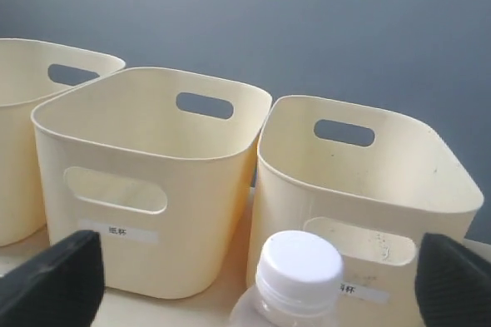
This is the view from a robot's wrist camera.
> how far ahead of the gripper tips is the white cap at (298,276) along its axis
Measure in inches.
Something like 1.8in.
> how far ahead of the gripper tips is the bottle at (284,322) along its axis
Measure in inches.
Something like 1.8in.
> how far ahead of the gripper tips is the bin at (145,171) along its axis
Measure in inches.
Something like 6.6in.
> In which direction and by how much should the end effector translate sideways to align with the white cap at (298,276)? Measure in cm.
Just about 1.5cm to the right.
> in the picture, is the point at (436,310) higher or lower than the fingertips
In the picture, the point at (436,310) appears lower than the fingertips.
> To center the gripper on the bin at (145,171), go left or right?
Left!
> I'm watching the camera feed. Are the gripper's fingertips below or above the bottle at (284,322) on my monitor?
The gripper's fingertips appear above the bottle at (284,322) in the picture.
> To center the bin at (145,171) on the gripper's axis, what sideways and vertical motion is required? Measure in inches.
Shift 3.3in to the left and 1.7in down.
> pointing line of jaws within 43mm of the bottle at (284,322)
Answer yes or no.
No
